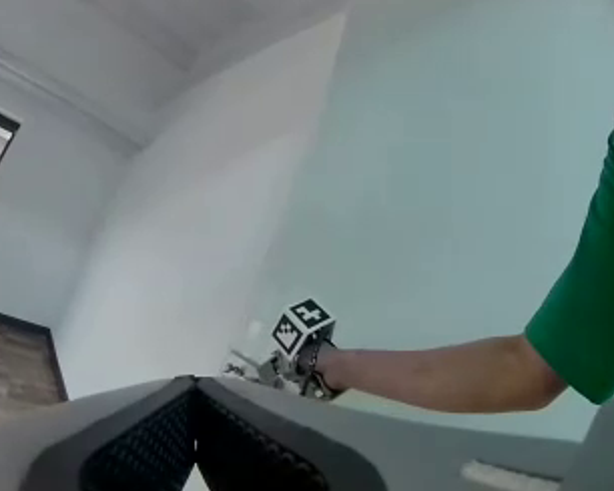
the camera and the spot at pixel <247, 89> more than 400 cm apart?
no
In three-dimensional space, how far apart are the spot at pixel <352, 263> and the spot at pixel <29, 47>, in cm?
297
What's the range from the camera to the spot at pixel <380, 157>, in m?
0.89
